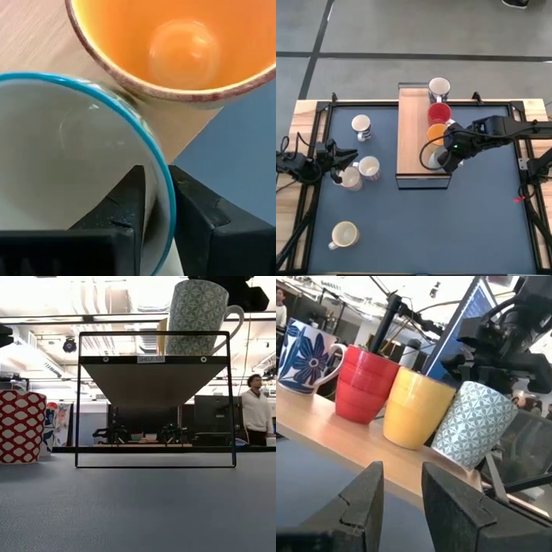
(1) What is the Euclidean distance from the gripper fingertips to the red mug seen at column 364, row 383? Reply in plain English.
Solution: The gap between the jaw tips and the red mug seen at column 364, row 383 is about 28.8 cm.
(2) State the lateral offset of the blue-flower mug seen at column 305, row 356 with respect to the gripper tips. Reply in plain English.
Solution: For the fingers to line up with the blue-flower mug seen at column 305, row 356, the hand should shift 12.8 cm to the left.
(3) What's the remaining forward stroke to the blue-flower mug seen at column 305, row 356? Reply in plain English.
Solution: The blue-flower mug seen at column 305, row 356 lies ahead of the gripper tips, along the gripper axis, by 33.5 cm.
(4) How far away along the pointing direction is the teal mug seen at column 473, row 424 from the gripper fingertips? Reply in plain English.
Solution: Depth-wise, along the approach, the teal mug seen at column 473, row 424 lies in front of the fingers by 21.9 cm.
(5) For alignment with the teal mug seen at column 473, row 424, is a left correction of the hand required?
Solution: No
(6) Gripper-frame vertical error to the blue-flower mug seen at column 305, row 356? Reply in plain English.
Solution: On the wrist cam picture, the blue-flower mug seen at column 305, row 356 is away from where the fingers aim, vertically, by 1.7 cm up.
